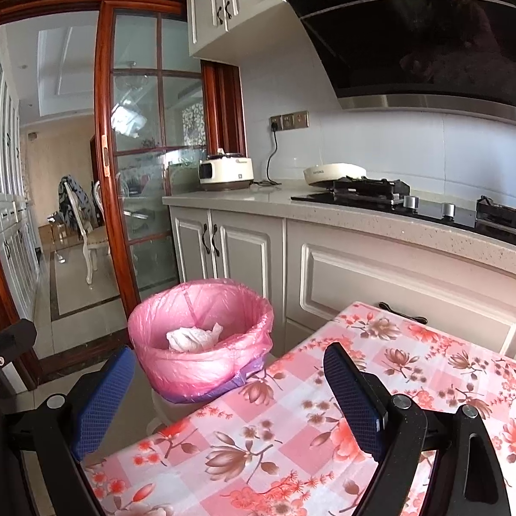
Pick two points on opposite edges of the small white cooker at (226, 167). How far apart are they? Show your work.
True size: about 27.6 cm
Edge pixels: (198, 170), (252, 166)
Size in the image = sqrt((252 - 198)^2 + (170 - 166)^2) = 54 px
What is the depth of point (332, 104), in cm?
97.2
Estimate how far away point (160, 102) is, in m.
1.24
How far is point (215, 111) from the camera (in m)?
1.41
